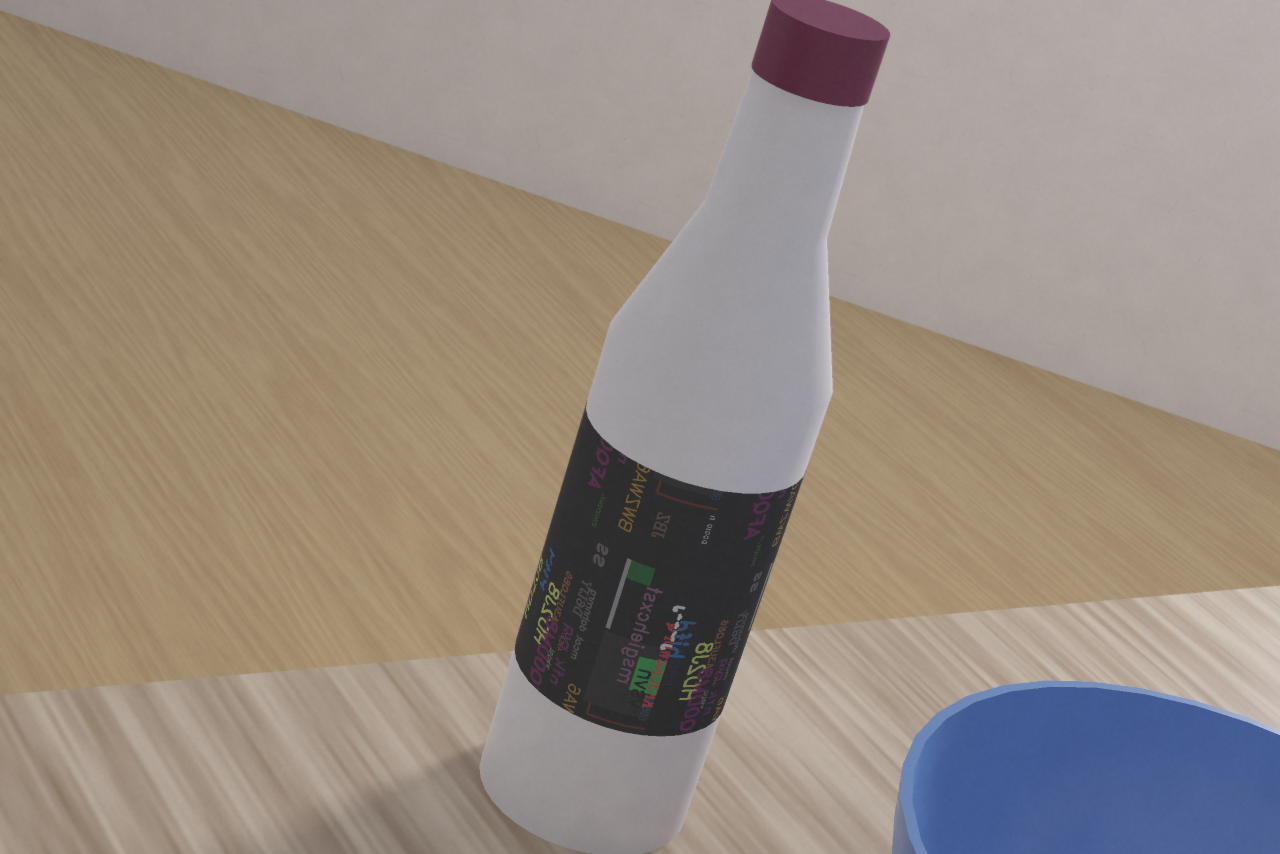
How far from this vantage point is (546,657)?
0.613 m

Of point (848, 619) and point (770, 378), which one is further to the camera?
point (848, 619)

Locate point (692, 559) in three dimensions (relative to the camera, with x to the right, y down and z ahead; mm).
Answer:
(13, 34, 589)

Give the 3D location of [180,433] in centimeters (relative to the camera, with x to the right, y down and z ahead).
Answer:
(-54.2, 0.8, 273.3)

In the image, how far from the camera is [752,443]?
1.890ft

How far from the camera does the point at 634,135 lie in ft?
12.211

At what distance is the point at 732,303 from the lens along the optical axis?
22.36 inches

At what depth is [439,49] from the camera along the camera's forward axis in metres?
3.738

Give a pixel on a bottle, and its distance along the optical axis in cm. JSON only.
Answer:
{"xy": [686, 465], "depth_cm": 57.7}

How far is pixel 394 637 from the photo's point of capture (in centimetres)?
246.1

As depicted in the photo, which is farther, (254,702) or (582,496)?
(254,702)

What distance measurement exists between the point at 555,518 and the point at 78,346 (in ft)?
7.707

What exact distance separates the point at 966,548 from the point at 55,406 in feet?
3.862

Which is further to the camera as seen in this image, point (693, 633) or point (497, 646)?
point (497, 646)

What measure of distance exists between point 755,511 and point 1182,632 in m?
0.317

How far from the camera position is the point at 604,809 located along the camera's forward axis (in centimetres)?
62.1

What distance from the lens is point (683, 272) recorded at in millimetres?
574

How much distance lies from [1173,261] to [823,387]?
3137 mm
